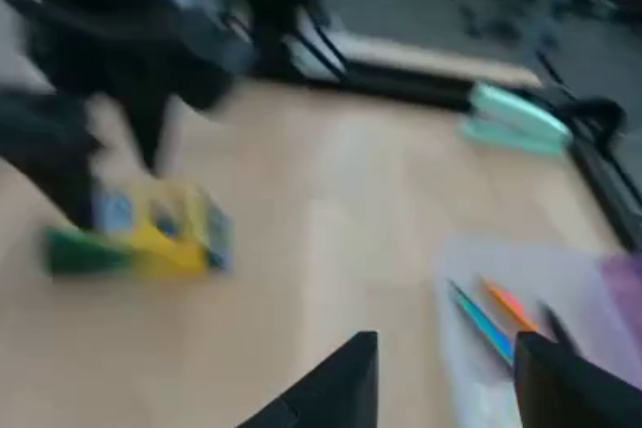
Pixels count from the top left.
Query: You're trying to reach the orange pencil. Move left or right? Answer in a sentence.
Result: For the orange pencil, it's right.
Query: How far away along the pointing direction is the orange pencil from the gripper fingertips, in cm? Tell me briefly.
Result: Around 27.0 cm forward.
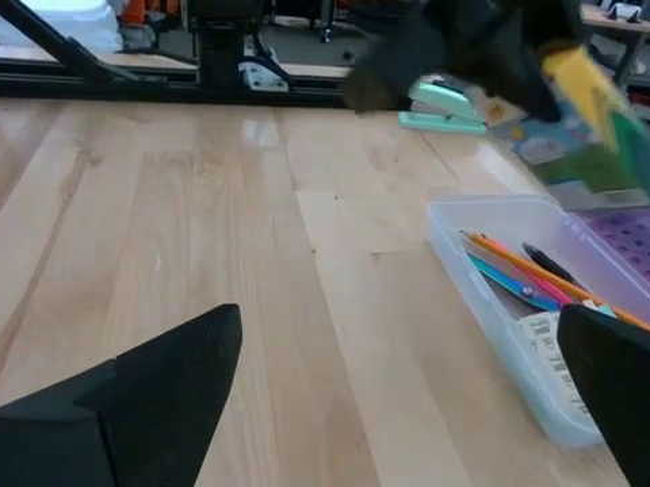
Query: You're trying to reach the orange pencil at x=480, y=238. Move left or right? Answer in a sentence.
Result: For the orange pencil at x=480, y=238, it's right.
Query: How far away along the pointing direction is the orange pencil at x=480, y=238 from the gripper fingertips, in cm? Tell me briefly.
Result: Around 25.8 cm forward.
